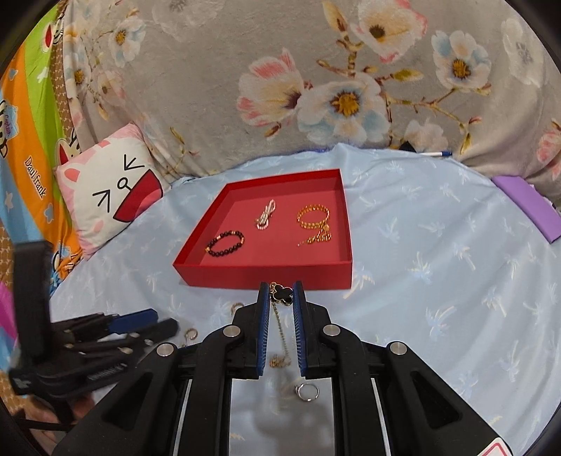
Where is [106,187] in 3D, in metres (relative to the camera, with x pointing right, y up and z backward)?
(-0.514, 0.142, -0.470)

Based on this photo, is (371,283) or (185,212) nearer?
(371,283)

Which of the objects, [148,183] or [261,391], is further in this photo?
[148,183]

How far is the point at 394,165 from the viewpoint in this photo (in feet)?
1.317

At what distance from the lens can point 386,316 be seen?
0.210 m

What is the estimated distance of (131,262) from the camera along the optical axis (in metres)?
0.394

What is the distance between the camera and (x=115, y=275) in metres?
0.370

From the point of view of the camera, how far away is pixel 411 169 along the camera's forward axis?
379 mm

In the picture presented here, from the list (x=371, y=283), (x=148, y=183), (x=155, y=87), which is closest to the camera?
(x=371, y=283)

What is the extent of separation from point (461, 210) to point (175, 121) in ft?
2.416

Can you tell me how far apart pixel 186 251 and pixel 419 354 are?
339 mm

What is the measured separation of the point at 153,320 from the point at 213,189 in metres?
0.399

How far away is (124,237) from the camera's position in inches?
19.60

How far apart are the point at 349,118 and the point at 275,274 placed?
1.359 feet

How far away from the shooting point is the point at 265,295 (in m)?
0.112

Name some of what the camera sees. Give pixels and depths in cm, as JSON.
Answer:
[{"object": "cartoon pillow", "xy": [105, 196], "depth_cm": 47.0}, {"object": "pale blue cloth", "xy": [438, 246], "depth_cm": 25.8}, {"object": "grey floral blanket", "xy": [245, 70], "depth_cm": 38.7}]

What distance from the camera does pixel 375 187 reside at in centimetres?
38.6

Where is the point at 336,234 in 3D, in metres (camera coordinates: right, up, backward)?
(0.085, 0.001, -0.329)
